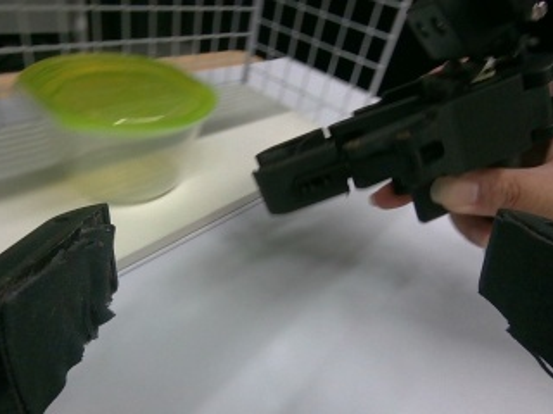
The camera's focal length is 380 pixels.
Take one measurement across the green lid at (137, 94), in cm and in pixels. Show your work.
Real span ~ 10.4 cm
Opposite edges: (20, 87), (215, 100)
Span in pixels = sqrt((215 - 20)**2 + (100 - 87)**2) = 195 px
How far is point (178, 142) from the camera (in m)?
0.215
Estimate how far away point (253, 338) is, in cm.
19.4
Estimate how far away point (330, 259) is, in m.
0.255
